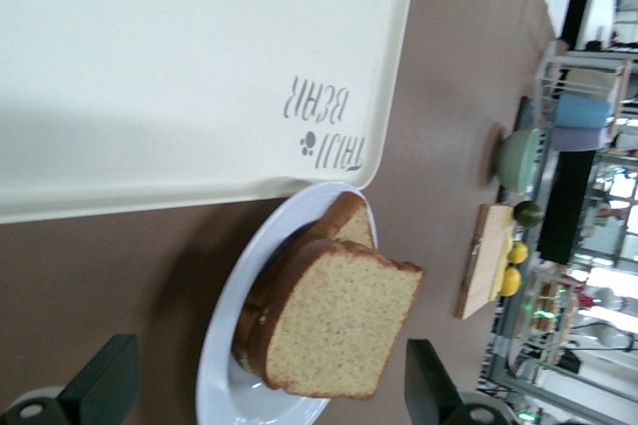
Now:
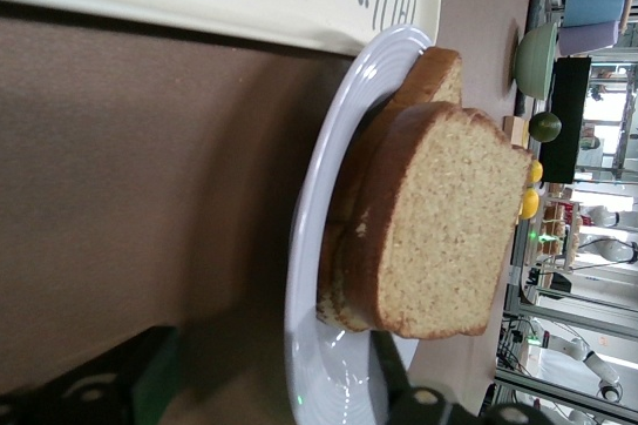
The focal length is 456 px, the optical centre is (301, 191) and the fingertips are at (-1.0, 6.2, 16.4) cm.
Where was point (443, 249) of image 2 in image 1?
[326, 337]
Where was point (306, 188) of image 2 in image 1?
[224, 293]
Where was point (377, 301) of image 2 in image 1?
[266, 367]
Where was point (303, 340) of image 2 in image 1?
[212, 385]
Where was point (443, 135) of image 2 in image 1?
[328, 265]
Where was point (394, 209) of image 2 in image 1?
[283, 311]
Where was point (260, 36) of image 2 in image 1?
[210, 200]
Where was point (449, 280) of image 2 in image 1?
[332, 358]
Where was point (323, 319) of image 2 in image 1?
[245, 371]
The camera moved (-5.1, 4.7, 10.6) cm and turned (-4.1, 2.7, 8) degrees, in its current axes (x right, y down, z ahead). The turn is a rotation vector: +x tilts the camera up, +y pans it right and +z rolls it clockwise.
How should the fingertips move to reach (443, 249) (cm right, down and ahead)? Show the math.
In image 1: (326, 337)
Lens distortion: small
With the camera's turn undone = (326, 337) rotated by (4.1, -2.7, -8) degrees = (322, 298)
Disparity in x = 322 - 443 = -121 px
Pixels from centre = 322 - 301 = 21 px
Depth = (focal length * move right - pixels from centre * move ahead) / disparity = (456 * (-5.1) - 21 * 10.6) / (-121) = (-2325.6 - 222.6) / (-121) = -2548.2 / (-121) = 21.1 cm
Right of the camera = (x - centre x) * depth / focal length = (443 - 301) * 21.1 / 456 = 6.6 cm
Down from the camera = (y - centre y) * depth / focal length = (249 - 191) * 21.1 / 456 = 2.7 cm
Offset = (right, down, depth) - fingertips = (6.6, 2.7, 21.1) - (-1.0, 6.2, 16.4) = (7.6, -3.5, 4.7) cm
Between the fingers? no
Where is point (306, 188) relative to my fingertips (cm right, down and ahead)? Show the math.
In image 1: (224, 293)
Lens distortion: small
With the camera's turn undone = (224, 293) rotated by (4.1, -2.7, -8) degrees = (216, 271)
Disparity in x = 216 - 306 = -90 px
Pixels from centre = 216 - 301 = -85 px
Depth = (focal length * move right - pixels from centre * move ahead) / disparity = (456 * (-5.1) - (-85) * 10.6) / (-90) = (-2325.6 - (-901)) / (-90) = -1424.6 / (-90) = 15.8 cm
Right of the camera = (x - centre x) * depth / focal length = (306 - 301) * 15.8 / 456 = 0.2 cm
Down from the camera = (y - centre y) * depth / focal length = (188 - 191) * 15.8 / 456 = -0.1 cm
Offset = (right, down, depth) - fingertips = (0.2, -0.1, 15.8) - (-1.0, 6.2, 16.4) = (1.2, -6.3, -0.6) cm
Between the fingers? no
